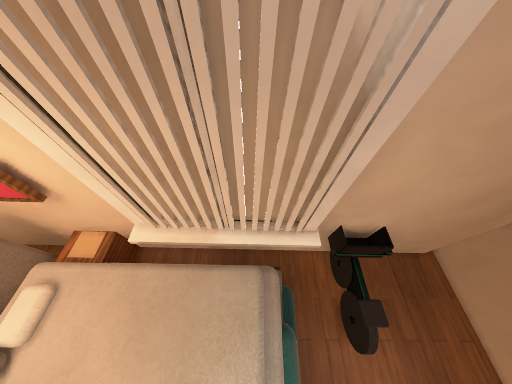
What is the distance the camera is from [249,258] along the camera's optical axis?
209.8 centimetres

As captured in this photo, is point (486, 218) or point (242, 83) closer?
point (242, 83)

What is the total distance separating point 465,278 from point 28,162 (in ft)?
11.91

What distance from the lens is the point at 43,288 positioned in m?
1.24

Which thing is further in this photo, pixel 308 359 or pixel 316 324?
pixel 316 324

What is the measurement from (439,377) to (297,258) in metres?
1.50

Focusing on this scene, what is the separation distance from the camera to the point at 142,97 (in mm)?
652

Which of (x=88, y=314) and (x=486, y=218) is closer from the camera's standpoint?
(x=88, y=314)

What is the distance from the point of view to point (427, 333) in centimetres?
176.1

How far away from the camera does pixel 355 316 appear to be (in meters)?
1.57

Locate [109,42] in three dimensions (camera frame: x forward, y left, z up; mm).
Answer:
(520, 420, 429)

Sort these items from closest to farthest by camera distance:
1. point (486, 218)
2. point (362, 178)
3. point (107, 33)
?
point (107, 33) < point (362, 178) < point (486, 218)

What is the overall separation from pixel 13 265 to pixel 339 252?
2587 millimetres

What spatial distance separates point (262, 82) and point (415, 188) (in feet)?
3.75

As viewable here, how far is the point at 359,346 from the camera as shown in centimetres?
150.3

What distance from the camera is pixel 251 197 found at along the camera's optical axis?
1.20 metres

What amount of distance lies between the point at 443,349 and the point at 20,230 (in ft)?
13.65

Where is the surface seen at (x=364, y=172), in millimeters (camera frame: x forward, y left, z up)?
(978, -585, 105)

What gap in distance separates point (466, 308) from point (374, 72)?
106.38 inches

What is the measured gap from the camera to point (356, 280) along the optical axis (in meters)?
1.58

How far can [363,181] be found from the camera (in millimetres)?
1043

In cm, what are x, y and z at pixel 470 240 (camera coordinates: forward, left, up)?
(184.2, -217.9, -49.3)

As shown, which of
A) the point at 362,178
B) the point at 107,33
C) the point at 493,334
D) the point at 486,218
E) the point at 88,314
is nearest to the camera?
the point at 107,33
